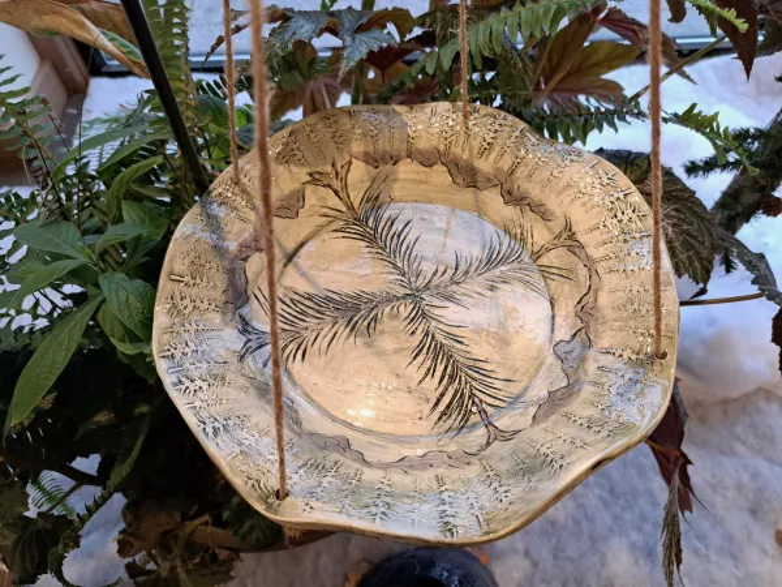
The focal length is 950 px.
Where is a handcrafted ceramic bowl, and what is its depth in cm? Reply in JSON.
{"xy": [420, 324], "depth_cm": 56.0}
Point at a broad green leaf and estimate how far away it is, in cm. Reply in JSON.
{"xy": [48, 361], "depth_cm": 51.1}
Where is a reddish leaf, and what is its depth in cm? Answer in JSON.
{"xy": [673, 449], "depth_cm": 61.2}
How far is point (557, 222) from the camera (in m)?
0.580
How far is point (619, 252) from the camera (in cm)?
54.9
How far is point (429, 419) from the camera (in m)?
0.525
